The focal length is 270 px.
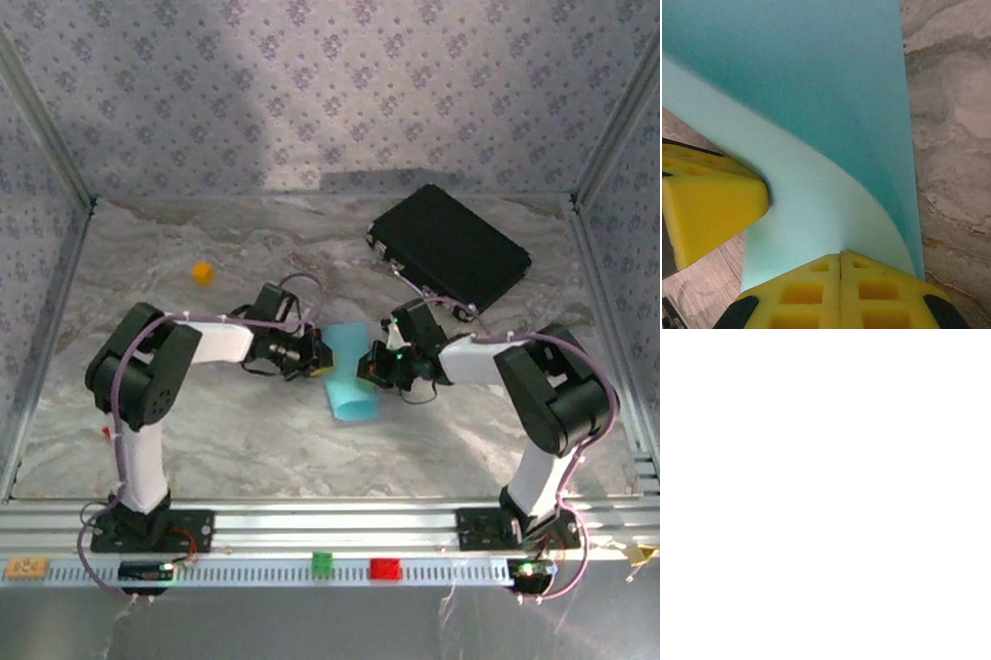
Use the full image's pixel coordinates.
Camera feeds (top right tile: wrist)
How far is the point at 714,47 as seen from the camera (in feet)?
0.393

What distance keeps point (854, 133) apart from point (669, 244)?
0.248ft

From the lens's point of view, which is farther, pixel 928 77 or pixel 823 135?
pixel 823 135

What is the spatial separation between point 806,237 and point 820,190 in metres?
0.025

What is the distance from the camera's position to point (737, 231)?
0.353ft

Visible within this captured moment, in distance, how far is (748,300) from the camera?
0.206 feet

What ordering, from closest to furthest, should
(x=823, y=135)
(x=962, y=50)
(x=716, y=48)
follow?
(x=962, y=50), (x=823, y=135), (x=716, y=48)

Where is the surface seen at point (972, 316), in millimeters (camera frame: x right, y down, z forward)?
(36, 38, 64)

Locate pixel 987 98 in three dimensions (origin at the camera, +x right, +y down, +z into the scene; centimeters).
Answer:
(3.1, -1.3, 5.1)

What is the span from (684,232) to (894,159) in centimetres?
7.7

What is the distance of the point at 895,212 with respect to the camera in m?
0.073

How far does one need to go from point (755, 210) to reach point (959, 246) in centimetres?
7.9

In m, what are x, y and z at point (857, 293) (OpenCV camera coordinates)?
(0.008, 0.031, 0.064)

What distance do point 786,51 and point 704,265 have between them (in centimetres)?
21.2

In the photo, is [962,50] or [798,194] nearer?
[962,50]

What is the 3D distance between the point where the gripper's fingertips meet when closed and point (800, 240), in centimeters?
2.4

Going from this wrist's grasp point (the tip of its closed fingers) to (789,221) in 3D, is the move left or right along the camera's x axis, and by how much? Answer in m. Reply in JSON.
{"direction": "left", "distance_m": 0.020}

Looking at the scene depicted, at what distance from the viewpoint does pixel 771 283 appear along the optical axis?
0.070 m

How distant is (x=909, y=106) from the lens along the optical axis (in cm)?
6.3

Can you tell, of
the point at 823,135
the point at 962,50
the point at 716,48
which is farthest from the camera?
the point at 716,48

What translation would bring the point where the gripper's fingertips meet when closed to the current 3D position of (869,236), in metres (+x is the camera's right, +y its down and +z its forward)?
(0.008, -0.013, -0.011)

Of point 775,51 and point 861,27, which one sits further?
point 775,51

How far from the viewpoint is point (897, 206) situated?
0.072 m

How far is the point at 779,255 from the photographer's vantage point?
12.6 centimetres

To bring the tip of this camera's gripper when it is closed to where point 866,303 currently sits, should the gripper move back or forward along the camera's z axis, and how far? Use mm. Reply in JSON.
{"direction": "back", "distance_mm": 34}

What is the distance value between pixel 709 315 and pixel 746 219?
0.717 ft

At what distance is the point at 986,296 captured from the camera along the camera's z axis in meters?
0.060
